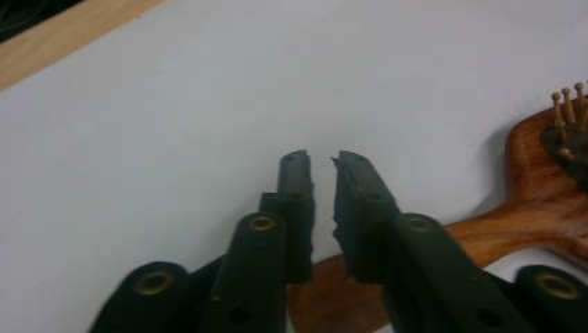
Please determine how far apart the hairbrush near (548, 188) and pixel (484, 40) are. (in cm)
10.7 cm
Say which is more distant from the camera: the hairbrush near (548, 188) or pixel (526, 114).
pixel (526, 114)
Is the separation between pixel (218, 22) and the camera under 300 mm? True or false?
true
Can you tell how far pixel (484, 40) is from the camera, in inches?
7.1 in
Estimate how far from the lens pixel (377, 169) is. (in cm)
15.0 cm
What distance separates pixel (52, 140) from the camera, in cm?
17.9 cm
